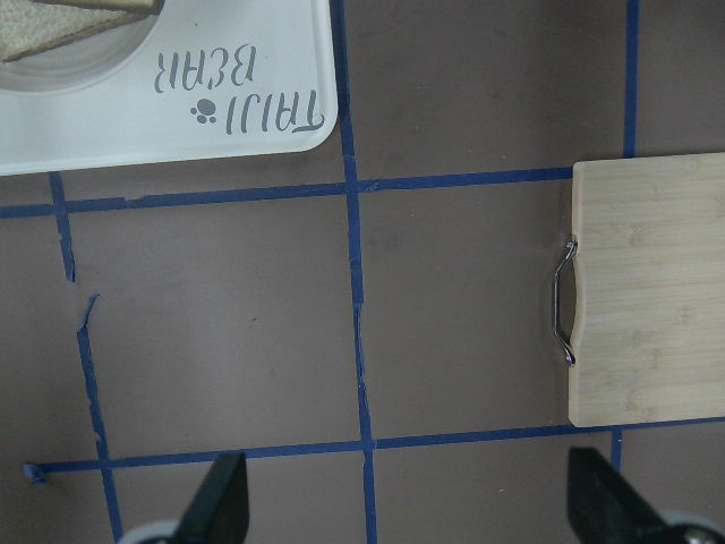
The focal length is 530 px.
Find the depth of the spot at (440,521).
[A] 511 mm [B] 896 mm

A

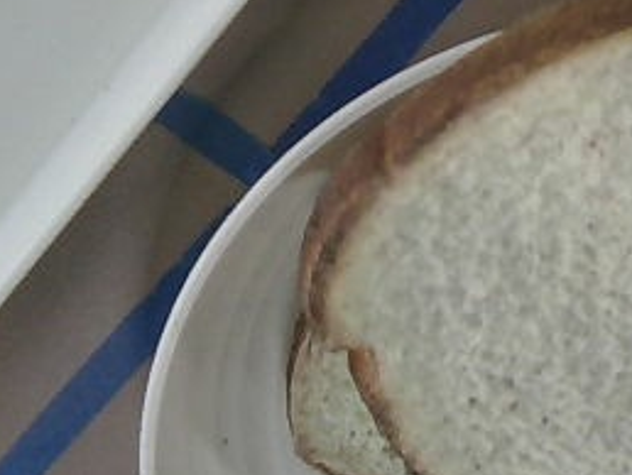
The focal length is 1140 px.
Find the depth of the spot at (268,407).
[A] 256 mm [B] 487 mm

A

